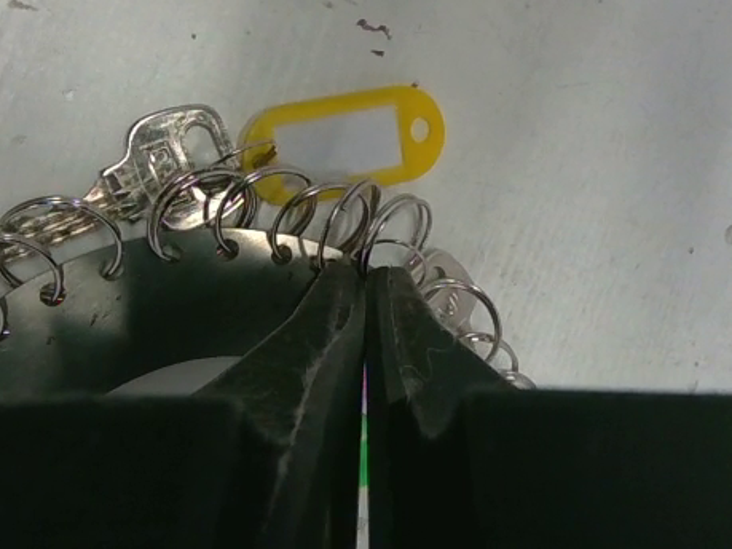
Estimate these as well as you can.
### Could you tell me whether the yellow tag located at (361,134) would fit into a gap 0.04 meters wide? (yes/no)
Yes.

